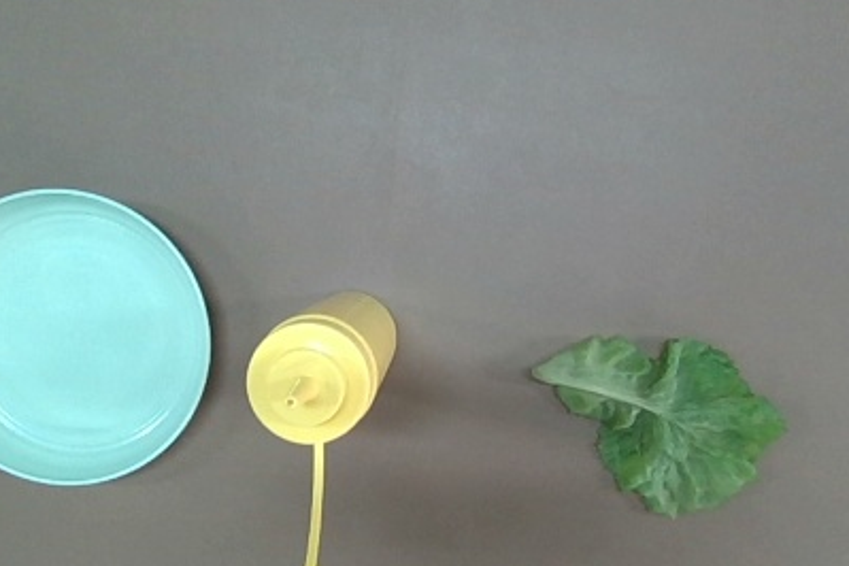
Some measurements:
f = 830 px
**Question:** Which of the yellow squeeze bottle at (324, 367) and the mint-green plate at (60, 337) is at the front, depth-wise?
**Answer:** the yellow squeeze bottle

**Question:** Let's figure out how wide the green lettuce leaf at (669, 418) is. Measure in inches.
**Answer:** 4.4 inches

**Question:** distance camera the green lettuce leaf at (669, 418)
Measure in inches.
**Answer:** 21.8 inches

